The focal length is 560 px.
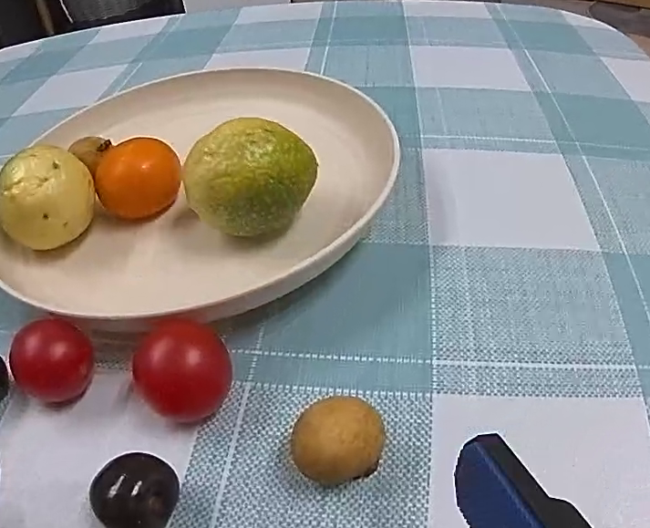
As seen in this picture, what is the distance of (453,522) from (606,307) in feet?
0.34

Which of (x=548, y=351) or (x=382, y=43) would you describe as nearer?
(x=548, y=351)

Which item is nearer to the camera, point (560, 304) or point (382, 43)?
point (560, 304)

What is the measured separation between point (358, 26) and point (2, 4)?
6.762ft

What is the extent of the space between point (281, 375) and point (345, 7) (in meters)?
0.40

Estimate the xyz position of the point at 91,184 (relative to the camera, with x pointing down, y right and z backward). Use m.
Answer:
(-0.036, -0.103, -0.232)

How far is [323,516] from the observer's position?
14.7 centimetres

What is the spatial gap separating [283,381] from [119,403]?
0.06 metres

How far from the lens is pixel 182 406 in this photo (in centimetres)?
15.8

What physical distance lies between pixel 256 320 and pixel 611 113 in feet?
0.84

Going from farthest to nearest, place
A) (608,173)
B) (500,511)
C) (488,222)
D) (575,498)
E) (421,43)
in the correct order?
(421,43) → (608,173) → (488,222) → (575,498) → (500,511)

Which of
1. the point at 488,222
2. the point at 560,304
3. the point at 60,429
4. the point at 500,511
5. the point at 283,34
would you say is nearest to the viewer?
the point at 500,511

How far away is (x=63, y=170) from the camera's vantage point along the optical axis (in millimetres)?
217

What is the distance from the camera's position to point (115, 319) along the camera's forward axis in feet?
0.57

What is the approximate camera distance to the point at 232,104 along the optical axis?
0.32 m

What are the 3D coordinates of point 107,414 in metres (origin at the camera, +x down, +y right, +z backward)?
(0.052, -0.073, -0.175)

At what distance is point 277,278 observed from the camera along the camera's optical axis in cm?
18.1

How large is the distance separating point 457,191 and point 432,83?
120mm

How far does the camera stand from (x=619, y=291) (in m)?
0.20

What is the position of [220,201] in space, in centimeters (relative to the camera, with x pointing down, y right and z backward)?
(-2.3, -3.9, -20.7)

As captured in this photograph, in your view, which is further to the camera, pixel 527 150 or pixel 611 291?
pixel 527 150

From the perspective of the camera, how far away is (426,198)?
0.25 metres

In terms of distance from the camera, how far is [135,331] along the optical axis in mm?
182
